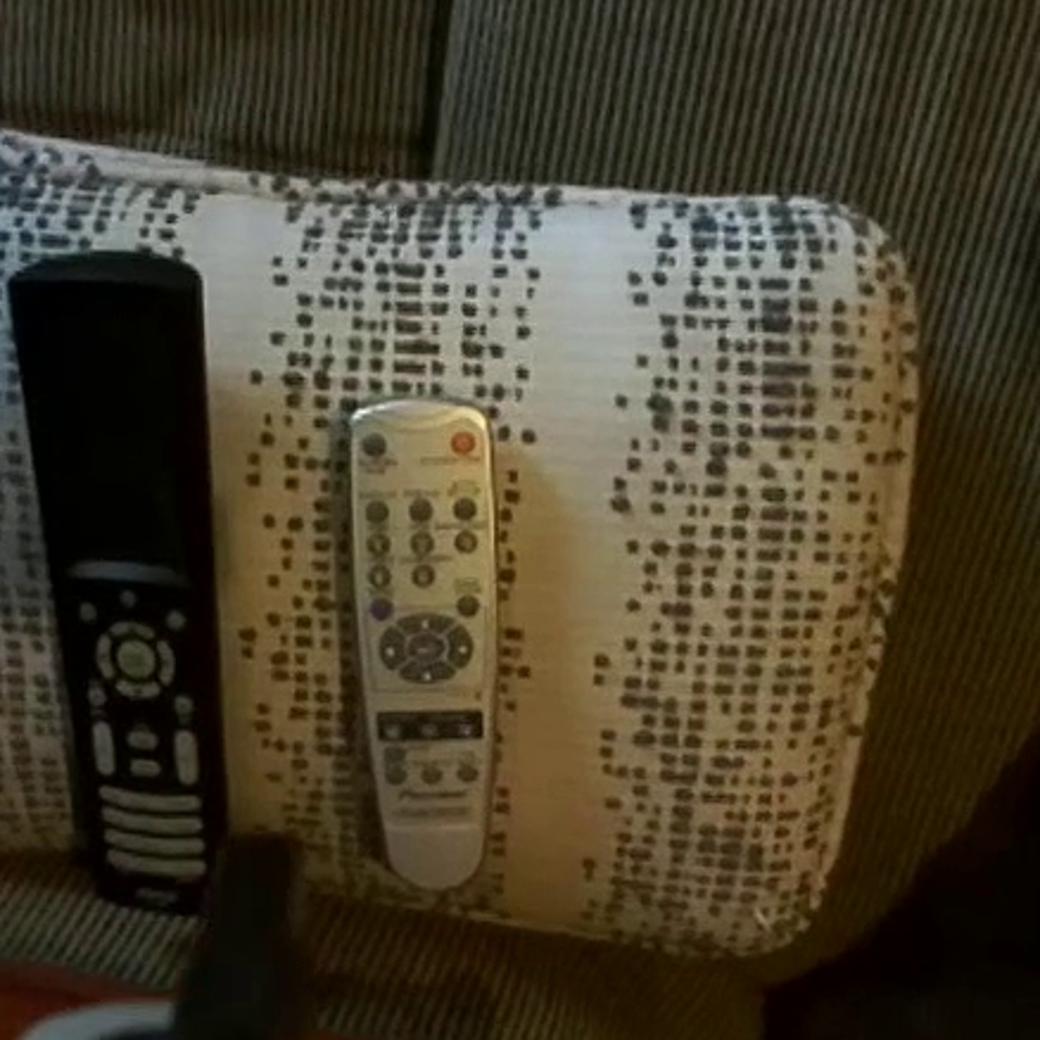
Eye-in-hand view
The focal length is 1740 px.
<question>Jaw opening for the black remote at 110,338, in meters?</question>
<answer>Close to 0.054 m.</answer>
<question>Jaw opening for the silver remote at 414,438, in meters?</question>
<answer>Close to 0.044 m.</answer>
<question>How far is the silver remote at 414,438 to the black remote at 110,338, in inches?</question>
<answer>They're about 3.8 in apart.</answer>
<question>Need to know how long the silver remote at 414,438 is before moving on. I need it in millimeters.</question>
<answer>Maybe 166 mm.</answer>
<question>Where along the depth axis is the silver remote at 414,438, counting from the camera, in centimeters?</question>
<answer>Depth: 54.7 cm.</answer>
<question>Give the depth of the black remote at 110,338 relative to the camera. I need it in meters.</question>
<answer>Roughly 0.528 m.</answer>
